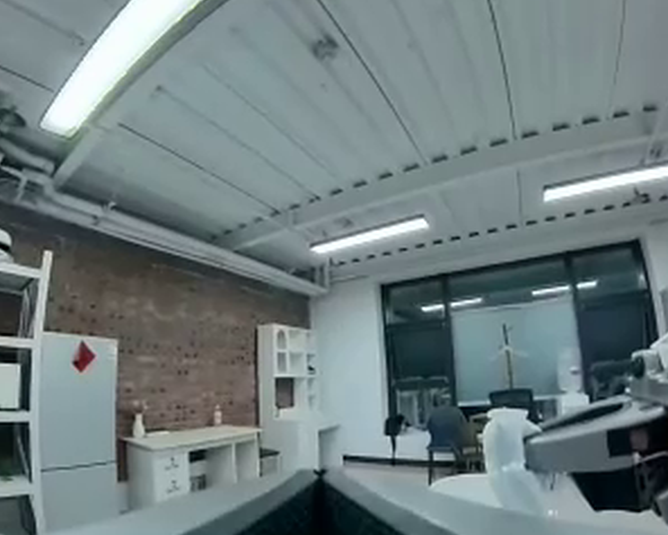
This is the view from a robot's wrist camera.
The depth of the point at 454,10 is one hundred forty-nine centimetres.
The distance from the point at 531,251 to the point at 269,197 is three hundred nineteen centimetres.
For the point at 371,7 versus the point at 269,197, closer to the camera is the point at 371,7.
Measured from the camera, the point at 122,154 is two hundred twenty-eight centimetres away.
The estimated distance from the point at 122,154 to the point at 326,378 is three hundred eighty-four centimetres.
